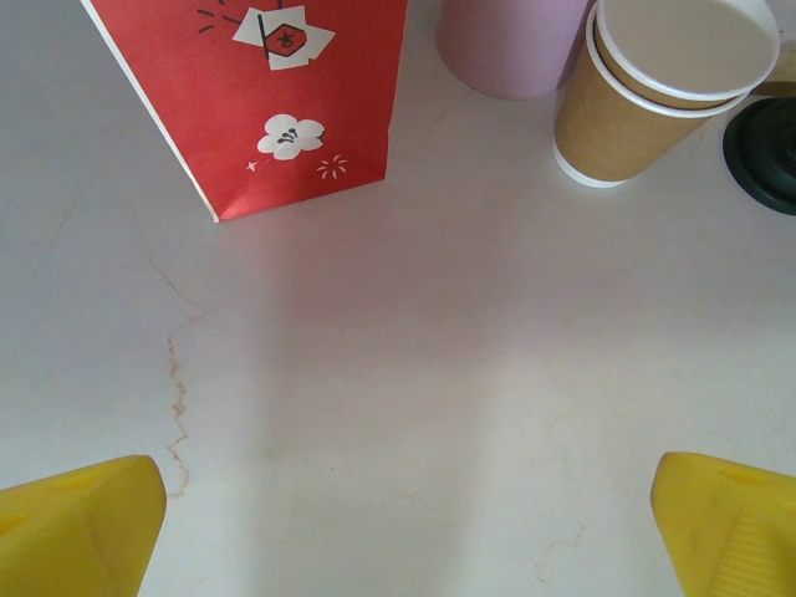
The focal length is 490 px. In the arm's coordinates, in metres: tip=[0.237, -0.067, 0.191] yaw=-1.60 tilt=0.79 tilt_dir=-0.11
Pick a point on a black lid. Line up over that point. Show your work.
Black lid: at (761, 136)
Where the gripper would land: (379, 474)
Offset right in the picture: about 0.252 m
Offset up in the picture: about 0.208 m
Picture right, in the arm's axes = (cos(yaw), sin(yaw)) = (cos(-1.60), sin(-1.60)) = (-0.029, -1.000)
Picture up, in the arm's axes = (-sin(yaw), cos(yaw)) = (1.000, -0.029)
Move = offset right * picture right + offset up * picture up = 0.252 * (-0.029, -1.000) + 0.208 * (1.000, -0.029) = (0.201, -0.258) m
New position = tip + move = (0.237, -0.067) + (0.201, -0.258) = (0.438, -0.325) m
Length of the move = sqrt(0.201^2 + (-0.258)^2) = 0.327 m
Lined up already (within 0.02 m)? 0.327 >= 0.02, so no
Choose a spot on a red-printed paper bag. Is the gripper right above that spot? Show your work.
Red-printed paper bag: at (269, 93)
Where the gripper would land: (379, 474)
Offset right in the picture: about -0.053 m
Offset up in the picture: about 0.160 m
Picture right, in the arm's axes = (cos(yaw), sin(yaw)) = (cos(-1.60), sin(-1.60)) = (-0.029, -1.000)
Picture up, in the arm's axes = (-sin(yaw), cos(yaw)) = (1.000, -0.029)
Move = offset right * picture right + offset up * picture up = -0.053 * (-0.029, -1.000) + 0.160 * (1.000, -0.029) = (0.162, 0.048) m
New position = tip + move = (0.237, -0.067) + (0.162, 0.048) = (0.399, -0.019) m
Length of the move = sqrt(0.162^2 + 0.048^2) = 0.169 m
Lined up (within 0.02 m)? 0.169 >= 0.02, so no
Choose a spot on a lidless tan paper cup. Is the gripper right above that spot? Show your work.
Lidless tan paper cup: at (612, 131)
Where the gripper would land: (379, 474)
Offset right in the picture: about 0.123 m
Offset up in the picture: about 0.174 m
Picture right, in the arm's axes = (cos(yaw), sin(yaw)) = (cos(-1.60), sin(-1.60)) = (-0.029, -1.000)
Picture up, in the arm's axes = (-sin(yaw), cos(yaw)) = (1.000, -0.029)
Move = offset right * picture right + offset up * picture up = 0.123 * (-0.029, -1.000) + 0.174 * (1.000, -0.029) = (0.170, -0.128) m
New position = tip + move = (0.237, -0.067) + (0.170, -0.128) = (0.407, -0.195) m
Length of the move = sqrt(0.170^2 + (-0.128)^2) = 0.213 m
Lined up (within 0.02 m)? 0.213 >= 0.02, so no
